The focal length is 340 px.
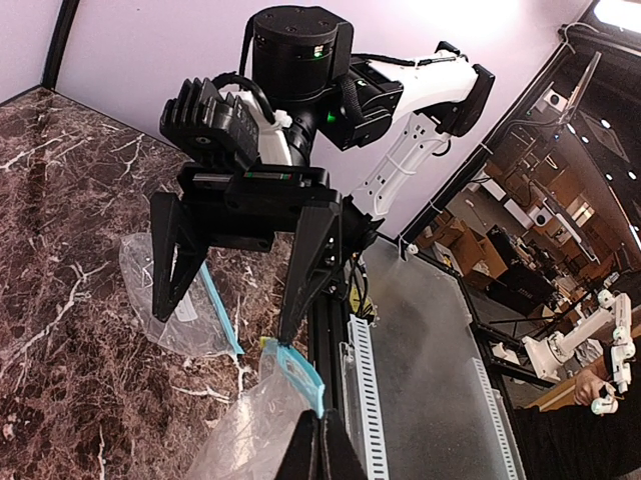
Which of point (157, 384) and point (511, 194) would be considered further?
point (511, 194)

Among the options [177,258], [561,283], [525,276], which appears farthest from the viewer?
[561,283]

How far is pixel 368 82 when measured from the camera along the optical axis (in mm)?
290

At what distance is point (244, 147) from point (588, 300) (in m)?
4.02

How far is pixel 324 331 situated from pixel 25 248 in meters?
0.46

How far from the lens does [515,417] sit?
650 millimetres

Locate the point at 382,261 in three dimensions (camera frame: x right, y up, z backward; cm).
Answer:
(16.8, -4.8, -81.3)

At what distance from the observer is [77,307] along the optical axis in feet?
1.10

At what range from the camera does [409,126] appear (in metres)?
0.51

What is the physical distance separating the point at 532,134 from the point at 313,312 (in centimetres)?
66.4

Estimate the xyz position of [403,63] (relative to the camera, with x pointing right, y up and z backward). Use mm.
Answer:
(101, 197, -337)

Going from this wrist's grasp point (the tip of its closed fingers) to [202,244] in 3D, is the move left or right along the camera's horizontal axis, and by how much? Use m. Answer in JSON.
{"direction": "left", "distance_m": 0.082}

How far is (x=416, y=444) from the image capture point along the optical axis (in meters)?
0.46

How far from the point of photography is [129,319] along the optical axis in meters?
0.37

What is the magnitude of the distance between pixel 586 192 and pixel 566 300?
1.37 meters

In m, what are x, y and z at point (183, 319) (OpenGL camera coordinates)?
(-0.163, -0.099, -0.410)

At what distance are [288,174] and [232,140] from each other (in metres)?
0.07

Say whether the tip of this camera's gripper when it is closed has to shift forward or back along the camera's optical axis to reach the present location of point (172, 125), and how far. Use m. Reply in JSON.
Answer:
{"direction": "forward", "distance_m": 0.042}

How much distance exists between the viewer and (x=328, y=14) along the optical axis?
0.21 metres

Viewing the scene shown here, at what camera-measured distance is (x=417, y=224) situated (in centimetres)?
88.8

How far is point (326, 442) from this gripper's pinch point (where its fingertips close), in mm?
21

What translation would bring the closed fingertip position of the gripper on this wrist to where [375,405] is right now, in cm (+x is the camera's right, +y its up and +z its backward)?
(9.4, -19.7, -38.8)

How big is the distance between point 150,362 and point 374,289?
478 mm

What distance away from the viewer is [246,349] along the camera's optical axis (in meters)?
0.44

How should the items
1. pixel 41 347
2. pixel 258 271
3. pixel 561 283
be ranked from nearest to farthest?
pixel 41 347
pixel 258 271
pixel 561 283

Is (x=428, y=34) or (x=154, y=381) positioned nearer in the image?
(x=154, y=381)

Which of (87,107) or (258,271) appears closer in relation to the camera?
(258,271)
